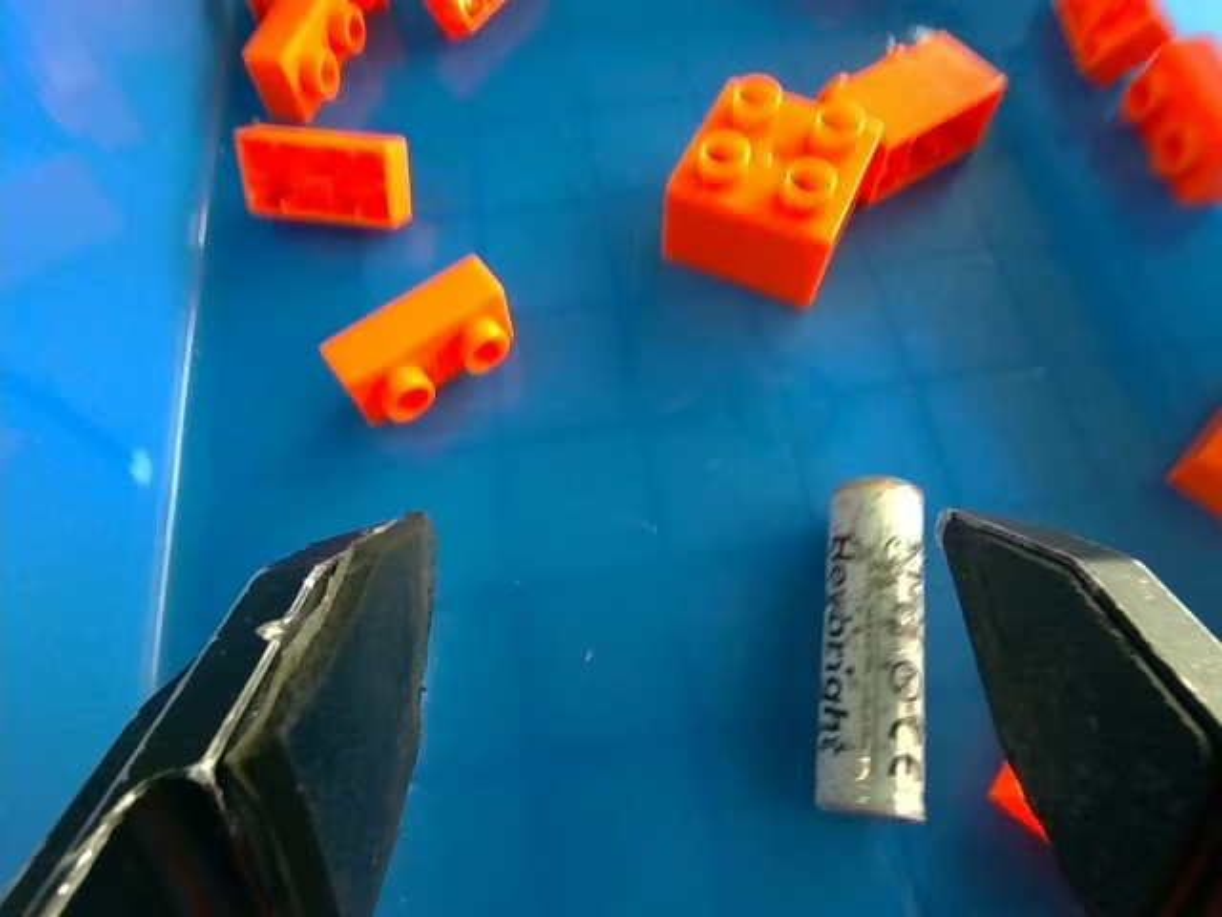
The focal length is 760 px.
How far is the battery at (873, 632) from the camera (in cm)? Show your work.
Physical size: about 4.8 cm
Edges: (869, 813), (877, 479)
Size in the image = sqrt((877 - 869)^2 + (813 - 479)^2) = 334 px
Distance from the camera = focal length * physical size / size in the image = 760 * 4.8 / 334 = 10.9 cm
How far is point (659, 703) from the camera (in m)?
0.114
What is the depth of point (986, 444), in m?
0.132
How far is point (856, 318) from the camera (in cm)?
14.3
